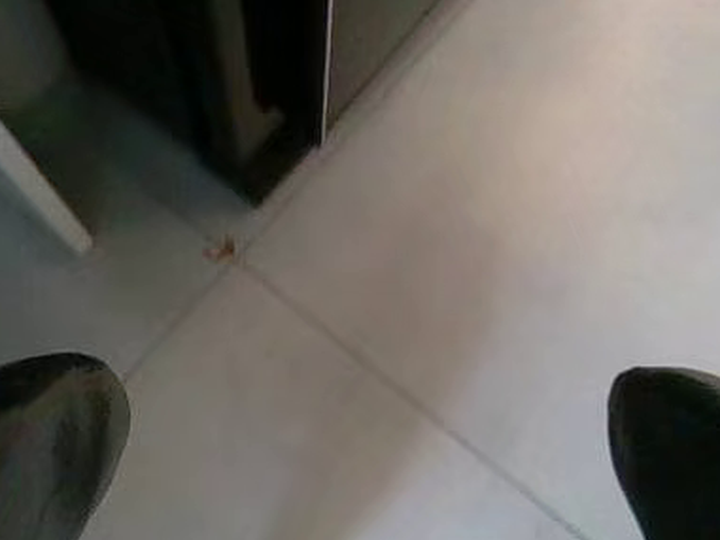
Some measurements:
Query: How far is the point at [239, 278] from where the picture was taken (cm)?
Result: About 70.5 cm from the camera.
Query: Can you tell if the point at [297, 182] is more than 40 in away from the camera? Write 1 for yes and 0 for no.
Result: 0
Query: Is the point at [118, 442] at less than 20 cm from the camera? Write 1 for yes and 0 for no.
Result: 1
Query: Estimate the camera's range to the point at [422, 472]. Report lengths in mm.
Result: Estimated at 650 mm.
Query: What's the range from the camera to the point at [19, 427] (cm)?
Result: Close to 7.1 cm.
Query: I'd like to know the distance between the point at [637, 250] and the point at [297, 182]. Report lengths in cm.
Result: approx 33.7 cm
